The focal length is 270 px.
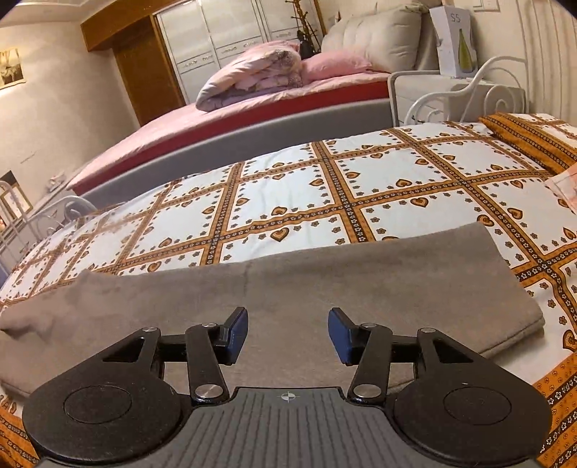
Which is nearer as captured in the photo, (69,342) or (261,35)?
(69,342)

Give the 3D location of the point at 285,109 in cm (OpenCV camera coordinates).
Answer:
(-1.9, -59.4, 104.0)

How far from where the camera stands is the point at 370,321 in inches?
9.06

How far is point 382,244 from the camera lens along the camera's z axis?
11.82 inches

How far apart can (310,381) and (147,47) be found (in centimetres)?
446.4

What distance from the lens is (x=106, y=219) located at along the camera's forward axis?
61.4 cm

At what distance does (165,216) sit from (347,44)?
5.592ft

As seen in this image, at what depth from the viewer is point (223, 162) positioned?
3.605ft

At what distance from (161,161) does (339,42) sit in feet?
5.142

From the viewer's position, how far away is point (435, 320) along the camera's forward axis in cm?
21.0

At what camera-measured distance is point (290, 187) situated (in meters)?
0.457

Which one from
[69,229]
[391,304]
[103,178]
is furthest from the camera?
[103,178]

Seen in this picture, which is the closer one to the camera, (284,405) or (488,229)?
(284,405)

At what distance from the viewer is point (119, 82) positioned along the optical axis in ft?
10.201

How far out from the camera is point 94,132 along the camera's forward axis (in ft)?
9.033

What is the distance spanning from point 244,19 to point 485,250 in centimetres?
392.3

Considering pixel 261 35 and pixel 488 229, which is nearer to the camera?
pixel 488 229

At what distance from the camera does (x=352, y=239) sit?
0.321 metres

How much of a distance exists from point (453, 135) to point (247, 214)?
1.664 ft

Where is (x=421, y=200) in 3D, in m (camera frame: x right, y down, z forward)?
(0.187, -0.069, 0.347)

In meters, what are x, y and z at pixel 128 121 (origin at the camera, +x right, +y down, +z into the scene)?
(-2.637, -2.078, 3.434)

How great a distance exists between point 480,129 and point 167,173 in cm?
121.5

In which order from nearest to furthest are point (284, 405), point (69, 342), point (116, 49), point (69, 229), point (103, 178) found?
point (284, 405)
point (69, 342)
point (69, 229)
point (103, 178)
point (116, 49)
